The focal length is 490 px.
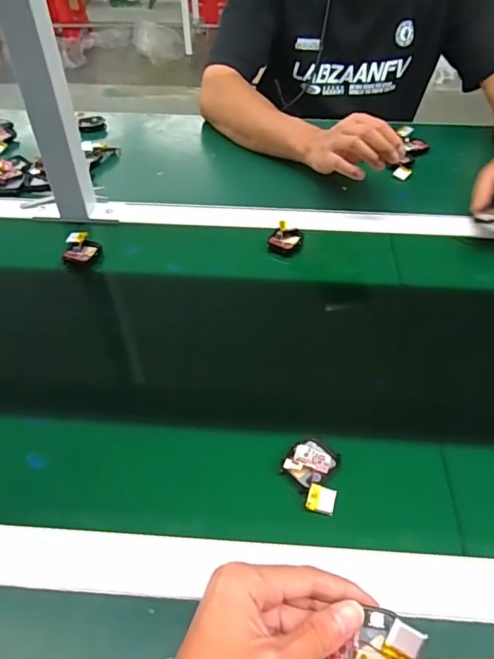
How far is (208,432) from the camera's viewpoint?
0.487 meters

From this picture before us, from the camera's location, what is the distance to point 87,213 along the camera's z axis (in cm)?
64.1

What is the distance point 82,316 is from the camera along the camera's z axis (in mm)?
718

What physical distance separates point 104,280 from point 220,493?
389 millimetres

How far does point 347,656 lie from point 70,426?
0.283 metres

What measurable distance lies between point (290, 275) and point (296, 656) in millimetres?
418

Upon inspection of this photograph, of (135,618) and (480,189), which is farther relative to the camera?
(480,189)

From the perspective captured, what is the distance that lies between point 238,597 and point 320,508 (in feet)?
0.392

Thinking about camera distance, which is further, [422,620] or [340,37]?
[340,37]

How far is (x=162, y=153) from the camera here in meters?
0.805

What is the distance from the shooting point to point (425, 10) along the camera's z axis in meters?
0.802

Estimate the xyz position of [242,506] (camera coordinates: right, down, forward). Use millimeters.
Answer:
(-4, 174, 477)

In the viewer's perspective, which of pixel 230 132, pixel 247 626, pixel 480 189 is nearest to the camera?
pixel 247 626

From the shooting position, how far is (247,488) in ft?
1.577

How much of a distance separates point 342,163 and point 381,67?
1.257 ft

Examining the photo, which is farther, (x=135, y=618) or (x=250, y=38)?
(x=250, y=38)

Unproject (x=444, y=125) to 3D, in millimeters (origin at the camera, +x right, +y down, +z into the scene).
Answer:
(365, -376, 896)

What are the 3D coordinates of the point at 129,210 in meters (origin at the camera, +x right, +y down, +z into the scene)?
(-0.160, -0.162, 0.660)

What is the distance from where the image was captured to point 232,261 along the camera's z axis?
1.983 feet

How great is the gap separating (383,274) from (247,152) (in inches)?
13.75

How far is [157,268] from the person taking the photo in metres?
0.604

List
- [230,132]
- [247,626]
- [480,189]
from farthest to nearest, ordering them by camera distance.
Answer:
1. [230,132]
2. [480,189]
3. [247,626]

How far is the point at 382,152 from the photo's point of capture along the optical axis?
1.957 feet
